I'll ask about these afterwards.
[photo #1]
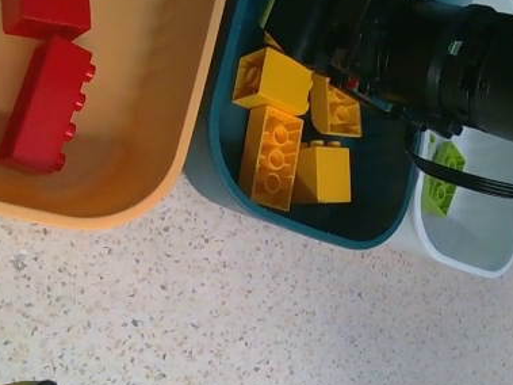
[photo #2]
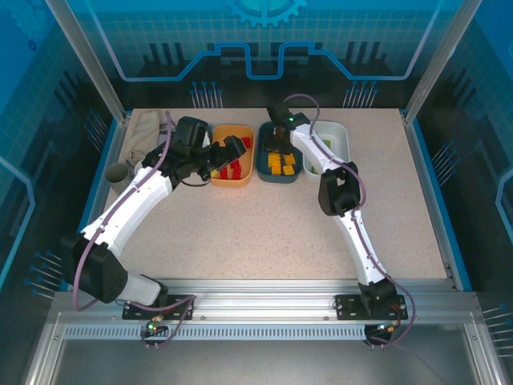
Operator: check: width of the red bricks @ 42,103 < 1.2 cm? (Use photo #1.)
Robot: No.
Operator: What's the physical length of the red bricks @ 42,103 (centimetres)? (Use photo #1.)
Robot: Roughly 6.5 cm at its longest.
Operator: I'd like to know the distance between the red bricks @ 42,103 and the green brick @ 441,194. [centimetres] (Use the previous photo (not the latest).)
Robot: roughly 34.0 cm
